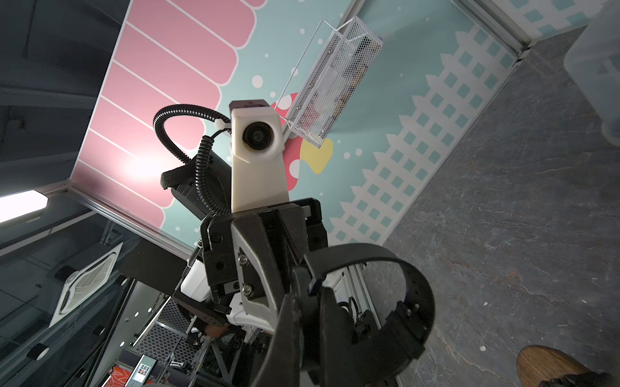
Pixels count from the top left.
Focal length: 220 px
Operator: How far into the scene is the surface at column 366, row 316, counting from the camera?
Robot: about 55.3 cm
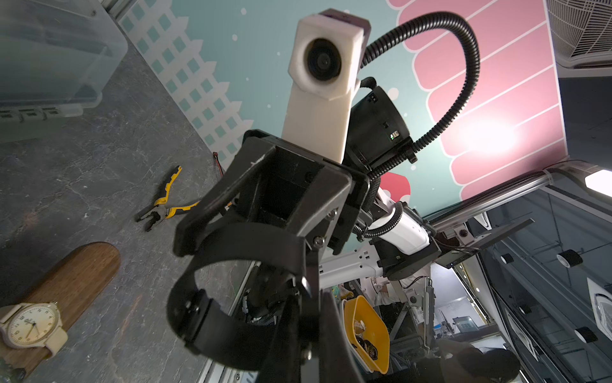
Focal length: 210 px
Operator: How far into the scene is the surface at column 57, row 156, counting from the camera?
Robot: about 33.0 cm
